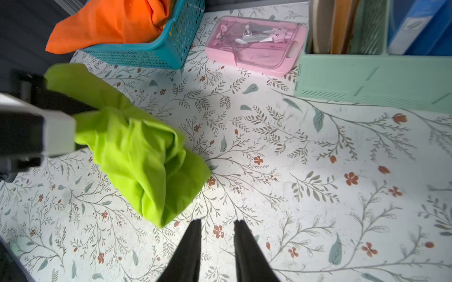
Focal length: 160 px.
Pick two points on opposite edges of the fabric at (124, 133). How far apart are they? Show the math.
Real span ≈ 27.8 cm
Edges: (63, 64), (188, 204)
Span in the image = sqrt((188 - 63)^2 + (204 - 64)^2) = 188 px
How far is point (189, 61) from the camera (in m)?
0.401
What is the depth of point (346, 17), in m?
0.156
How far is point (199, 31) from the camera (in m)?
0.421
